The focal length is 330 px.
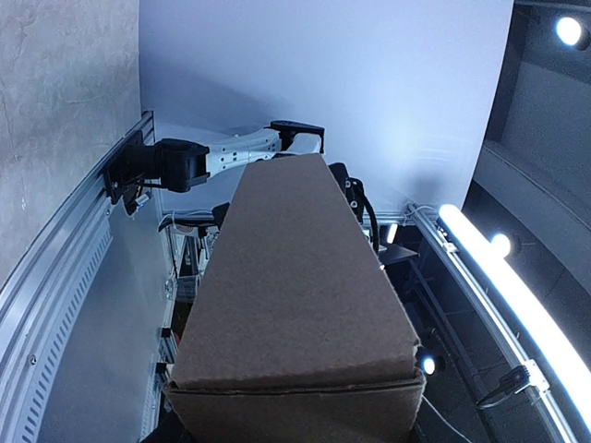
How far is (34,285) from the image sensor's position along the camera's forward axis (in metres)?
0.254

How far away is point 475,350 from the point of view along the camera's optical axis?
272.9 cm

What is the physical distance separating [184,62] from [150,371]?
701 millimetres

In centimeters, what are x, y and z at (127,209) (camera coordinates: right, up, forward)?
(-31.5, 2.3, 55.5)

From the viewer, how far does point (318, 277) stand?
0.078 m

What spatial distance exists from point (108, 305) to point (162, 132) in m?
0.432

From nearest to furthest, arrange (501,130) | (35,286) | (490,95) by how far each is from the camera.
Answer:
(35,286) < (490,95) < (501,130)

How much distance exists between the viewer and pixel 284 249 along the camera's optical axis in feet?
0.304

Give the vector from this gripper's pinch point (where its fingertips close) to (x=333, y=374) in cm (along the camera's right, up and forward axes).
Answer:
(0.5, 2.4, -4.1)

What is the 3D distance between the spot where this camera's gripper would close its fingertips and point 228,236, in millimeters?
52

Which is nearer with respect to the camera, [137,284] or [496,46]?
[137,284]

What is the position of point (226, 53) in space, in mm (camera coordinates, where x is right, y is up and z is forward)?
(-152, 369, 637)

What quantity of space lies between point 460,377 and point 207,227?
3.025 metres

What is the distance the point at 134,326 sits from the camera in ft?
1.872

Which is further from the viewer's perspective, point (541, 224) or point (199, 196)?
point (541, 224)

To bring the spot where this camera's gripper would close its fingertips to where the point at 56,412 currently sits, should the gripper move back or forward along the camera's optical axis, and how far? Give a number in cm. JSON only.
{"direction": "forward", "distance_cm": 15.5}

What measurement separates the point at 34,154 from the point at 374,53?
0.700 meters

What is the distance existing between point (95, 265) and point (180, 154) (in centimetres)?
22.7

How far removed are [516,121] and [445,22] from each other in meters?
2.817

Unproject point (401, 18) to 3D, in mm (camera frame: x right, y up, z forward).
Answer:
(246, 477, 636)

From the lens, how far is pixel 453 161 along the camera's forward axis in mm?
870

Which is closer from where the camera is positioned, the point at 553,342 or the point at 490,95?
the point at 553,342

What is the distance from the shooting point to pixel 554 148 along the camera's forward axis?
2268 millimetres

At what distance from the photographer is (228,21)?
0.599 meters

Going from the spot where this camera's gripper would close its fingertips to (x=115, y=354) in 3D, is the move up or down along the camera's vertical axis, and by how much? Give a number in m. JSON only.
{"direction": "down", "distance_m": 0.171}

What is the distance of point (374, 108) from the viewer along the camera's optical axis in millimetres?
755

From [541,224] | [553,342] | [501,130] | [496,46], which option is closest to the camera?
[553,342]
